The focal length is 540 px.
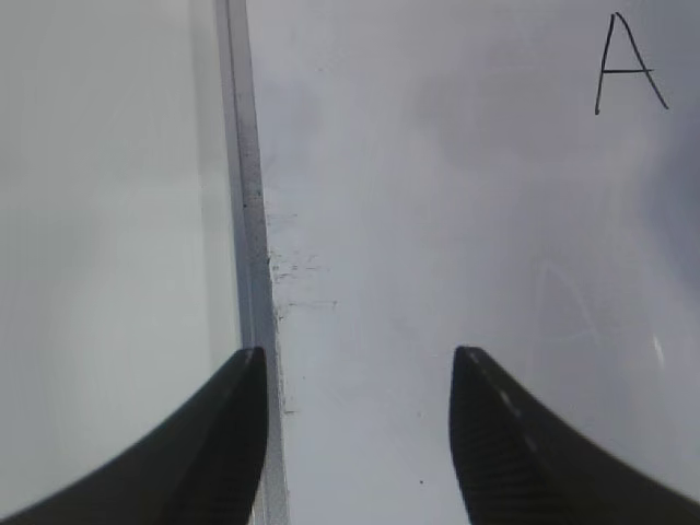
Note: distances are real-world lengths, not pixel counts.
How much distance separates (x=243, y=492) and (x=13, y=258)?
0.222m

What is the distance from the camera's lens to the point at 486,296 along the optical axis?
0.971ft

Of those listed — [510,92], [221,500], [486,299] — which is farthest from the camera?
[510,92]

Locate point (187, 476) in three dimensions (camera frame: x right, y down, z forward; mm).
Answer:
(-21, 30, 70)

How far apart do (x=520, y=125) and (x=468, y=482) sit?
0.262 m

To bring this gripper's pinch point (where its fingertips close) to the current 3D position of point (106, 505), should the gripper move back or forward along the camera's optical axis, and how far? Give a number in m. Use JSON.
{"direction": "back", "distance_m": 0.057}

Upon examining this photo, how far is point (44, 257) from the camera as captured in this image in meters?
0.265

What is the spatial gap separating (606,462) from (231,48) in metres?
0.289

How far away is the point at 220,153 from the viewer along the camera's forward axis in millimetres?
293

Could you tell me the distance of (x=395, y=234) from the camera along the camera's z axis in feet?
0.970

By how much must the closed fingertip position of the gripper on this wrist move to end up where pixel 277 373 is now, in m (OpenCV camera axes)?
(-0.039, 0.029, 0.148)

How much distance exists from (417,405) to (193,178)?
167 mm

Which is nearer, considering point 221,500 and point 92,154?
point 221,500

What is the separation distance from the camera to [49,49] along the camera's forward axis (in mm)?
290

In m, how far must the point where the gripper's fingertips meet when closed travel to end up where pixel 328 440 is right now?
0.158

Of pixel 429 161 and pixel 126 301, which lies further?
pixel 429 161

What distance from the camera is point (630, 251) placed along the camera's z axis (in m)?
0.319

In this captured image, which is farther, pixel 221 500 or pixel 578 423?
pixel 578 423

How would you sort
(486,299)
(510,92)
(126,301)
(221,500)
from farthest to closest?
(510,92) → (486,299) → (126,301) → (221,500)

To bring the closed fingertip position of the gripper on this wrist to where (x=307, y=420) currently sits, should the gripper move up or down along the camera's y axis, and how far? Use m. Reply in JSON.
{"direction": "down", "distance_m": 0.051}

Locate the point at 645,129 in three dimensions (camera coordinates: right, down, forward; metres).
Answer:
(0.186, -0.072, 0.341)

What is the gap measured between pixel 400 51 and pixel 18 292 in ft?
0.797

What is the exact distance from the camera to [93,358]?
258 mm

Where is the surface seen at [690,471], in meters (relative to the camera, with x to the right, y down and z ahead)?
(0.185, 0.123, 0.293)

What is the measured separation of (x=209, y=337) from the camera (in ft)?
0.884

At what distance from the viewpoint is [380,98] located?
12.35 inches

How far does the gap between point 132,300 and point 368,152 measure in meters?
0.147
